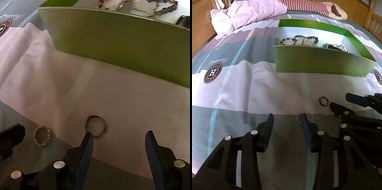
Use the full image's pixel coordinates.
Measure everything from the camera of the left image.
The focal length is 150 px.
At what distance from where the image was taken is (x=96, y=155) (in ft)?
0.427

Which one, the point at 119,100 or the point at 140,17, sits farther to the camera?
the point at 119,100

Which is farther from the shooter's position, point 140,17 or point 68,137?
point 68,137

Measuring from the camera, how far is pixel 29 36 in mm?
227

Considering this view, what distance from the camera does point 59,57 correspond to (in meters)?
0.193

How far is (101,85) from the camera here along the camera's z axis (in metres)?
0.162

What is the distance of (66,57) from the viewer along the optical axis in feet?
0.626

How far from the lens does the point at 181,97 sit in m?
0.138

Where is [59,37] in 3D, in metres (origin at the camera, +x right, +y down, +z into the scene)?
(-0.044, -0.068, 0.171)

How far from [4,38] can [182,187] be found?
0.342 meters

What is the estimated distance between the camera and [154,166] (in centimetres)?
8.0

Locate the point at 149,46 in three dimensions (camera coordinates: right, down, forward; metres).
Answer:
(0.046, -0.043, 0.122)

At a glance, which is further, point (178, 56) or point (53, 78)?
point (53, 78)

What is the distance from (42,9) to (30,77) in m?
0.087

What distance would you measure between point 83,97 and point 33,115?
0.061 meters

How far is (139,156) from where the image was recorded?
122 millimetres

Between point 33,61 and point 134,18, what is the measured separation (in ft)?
0.497
